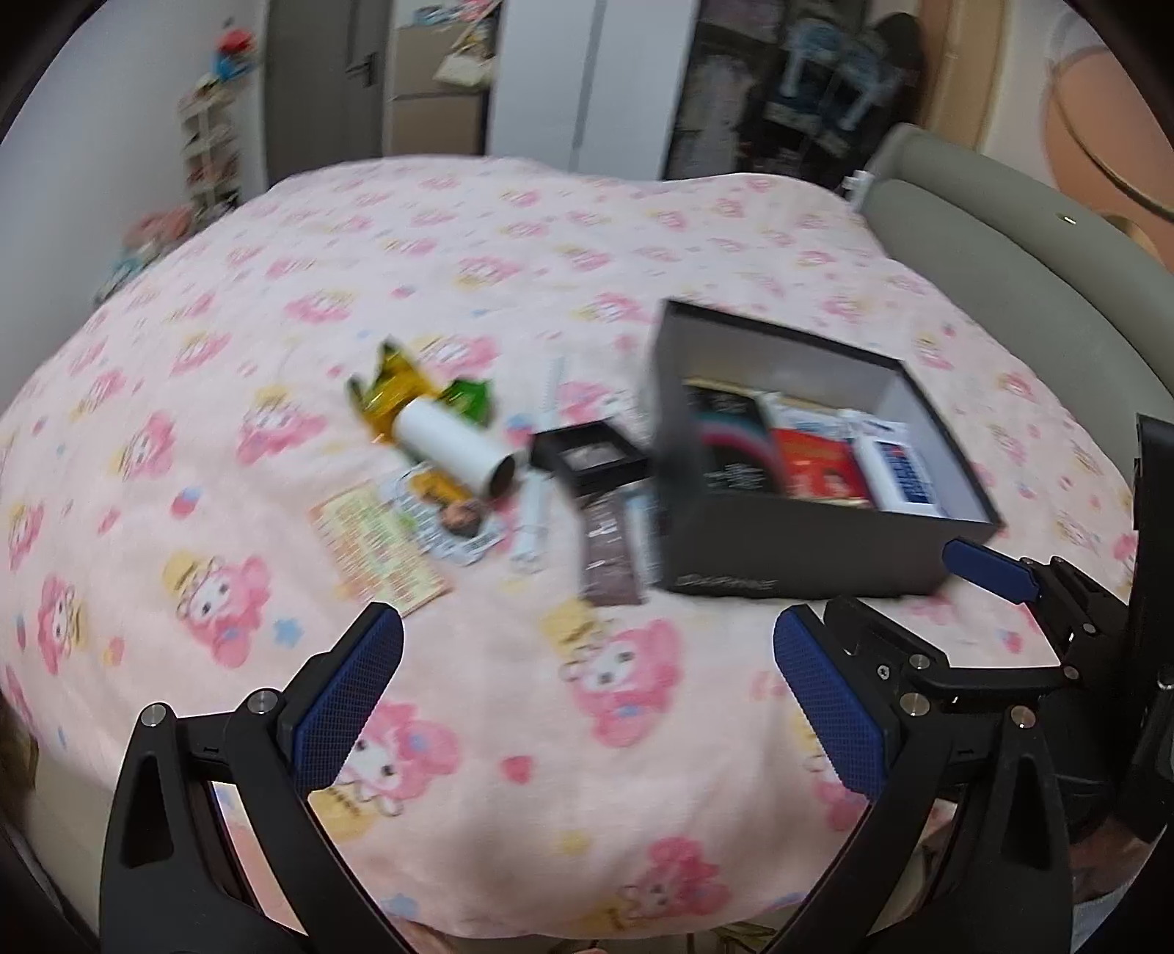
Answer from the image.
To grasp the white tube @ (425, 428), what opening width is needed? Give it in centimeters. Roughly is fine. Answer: Somewhere near 4cm.
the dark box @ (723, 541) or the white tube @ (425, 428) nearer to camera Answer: The dark box is nearer.
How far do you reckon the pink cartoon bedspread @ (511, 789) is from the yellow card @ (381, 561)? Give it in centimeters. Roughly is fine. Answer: Roughly 17cm in a straight line.
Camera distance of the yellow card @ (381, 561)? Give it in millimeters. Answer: 276mm or so.
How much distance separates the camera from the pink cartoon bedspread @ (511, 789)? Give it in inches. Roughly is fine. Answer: I'd say 8in.
